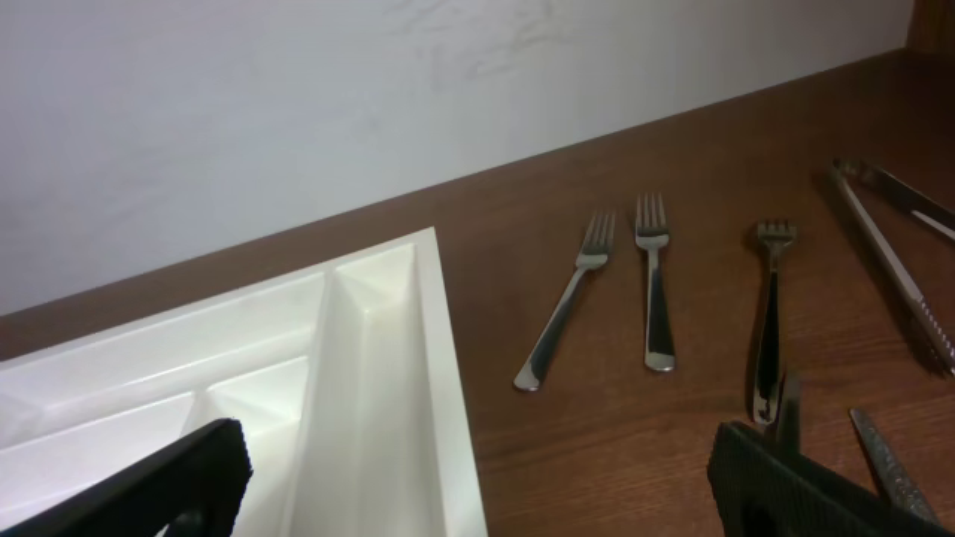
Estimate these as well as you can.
The remaining forward travel before the fingers are even with the small fork at (766, 322) is nineteen centimetres.
Seen from the wrist camera, the small fork at (766, 322) is offset from the fingertips by eighteen centimetres to the right.
